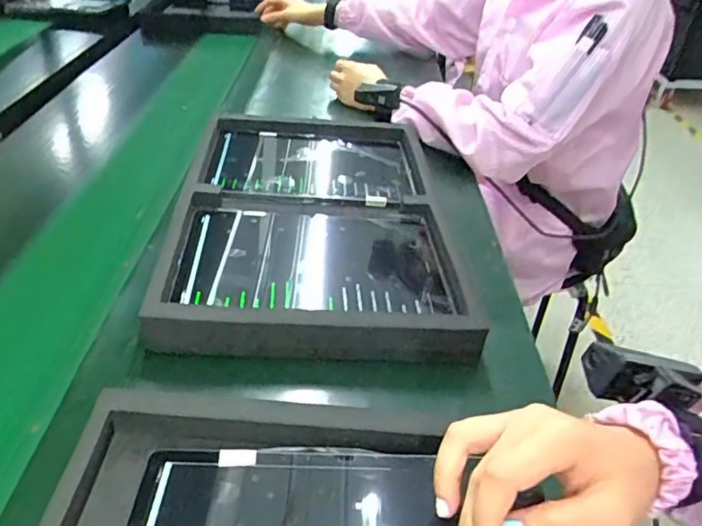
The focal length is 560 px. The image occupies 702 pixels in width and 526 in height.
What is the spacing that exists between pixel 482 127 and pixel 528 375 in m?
0.378

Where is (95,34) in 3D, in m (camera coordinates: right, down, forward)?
(-0.570, -0.509, 1.208)

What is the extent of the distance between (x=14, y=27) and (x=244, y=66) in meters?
0.598

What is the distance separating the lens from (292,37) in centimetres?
120.8

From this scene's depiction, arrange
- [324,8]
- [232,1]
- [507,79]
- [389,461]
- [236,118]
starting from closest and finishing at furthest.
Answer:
[389,461]
[236,118]
[507,79]
[324,8]
[232,1]

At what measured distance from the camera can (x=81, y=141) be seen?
4.510 feet

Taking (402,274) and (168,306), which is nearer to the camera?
(168,306)

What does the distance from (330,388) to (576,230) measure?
0.633 m

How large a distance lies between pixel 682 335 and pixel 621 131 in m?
0.825

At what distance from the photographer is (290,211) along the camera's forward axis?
0.618 m

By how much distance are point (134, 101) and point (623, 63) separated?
3.531 feet

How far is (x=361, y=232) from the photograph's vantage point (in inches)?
22.82

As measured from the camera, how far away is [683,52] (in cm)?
201.7

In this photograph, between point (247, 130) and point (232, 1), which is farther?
point (232, 1)

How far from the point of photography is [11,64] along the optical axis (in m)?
1.190

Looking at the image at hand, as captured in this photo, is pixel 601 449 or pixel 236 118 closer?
pixel 601 449

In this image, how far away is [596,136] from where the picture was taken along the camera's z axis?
820mm

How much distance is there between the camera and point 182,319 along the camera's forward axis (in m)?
0.446

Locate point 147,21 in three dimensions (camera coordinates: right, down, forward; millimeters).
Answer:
(-442, -526, 1187)

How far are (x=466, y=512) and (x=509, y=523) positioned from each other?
0.068 feet

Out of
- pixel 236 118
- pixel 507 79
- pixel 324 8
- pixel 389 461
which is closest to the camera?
pixel 389 461

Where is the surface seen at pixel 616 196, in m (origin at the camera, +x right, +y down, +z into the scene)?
(0.424, -0.107, 0.925)

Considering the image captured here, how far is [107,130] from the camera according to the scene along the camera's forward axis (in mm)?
1376
